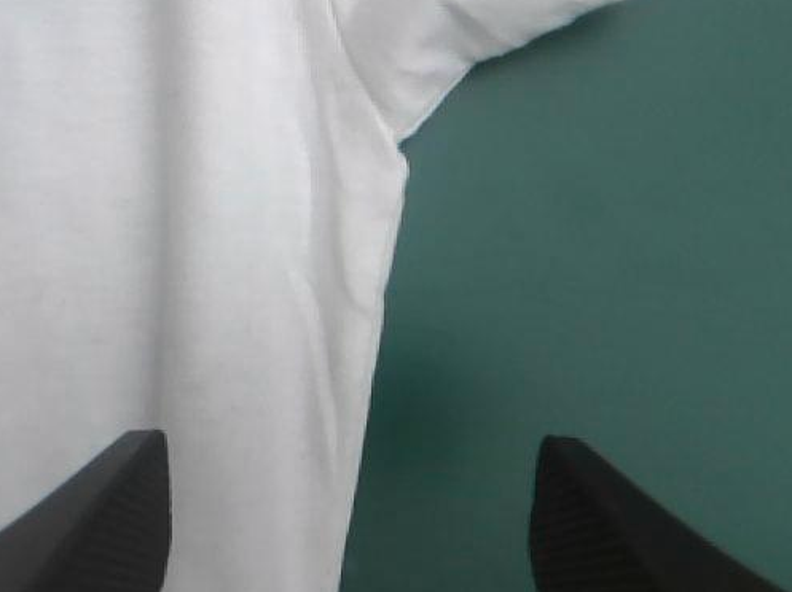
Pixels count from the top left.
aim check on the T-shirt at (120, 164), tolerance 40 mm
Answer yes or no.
no
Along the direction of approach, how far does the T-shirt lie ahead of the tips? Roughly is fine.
78 mm
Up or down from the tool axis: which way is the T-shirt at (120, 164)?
up
